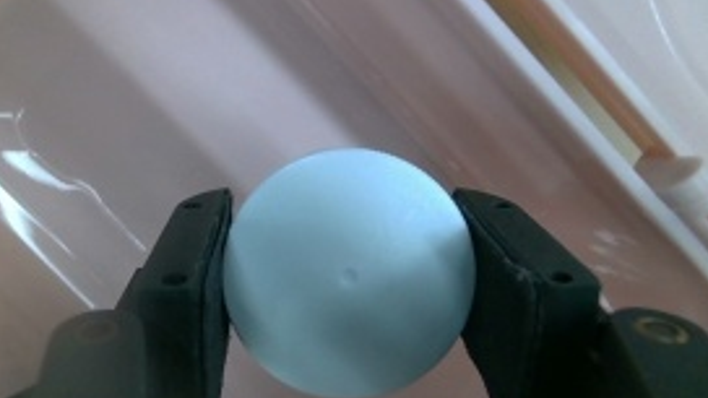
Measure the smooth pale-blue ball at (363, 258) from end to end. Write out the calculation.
True span ≈ 3.9 cm
Opposite edges: (260, 362), (437, 185)
Span in the image = √((437 − 260)² + (362 − 185)²) = 250 px
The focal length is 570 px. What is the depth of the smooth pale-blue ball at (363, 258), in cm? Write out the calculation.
Distance from the camera = focal length × true span / span in the image = 570 × 3.9 / 250 = 8.9 cm
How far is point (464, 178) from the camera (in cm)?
22.4
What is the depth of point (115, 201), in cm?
22.8
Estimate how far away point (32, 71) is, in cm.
22.0
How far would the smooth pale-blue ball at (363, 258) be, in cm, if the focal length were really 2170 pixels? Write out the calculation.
Distance from the camera = focal length × true span / span in the image = 2170 × 3.9 / 250 = 33.9 cm
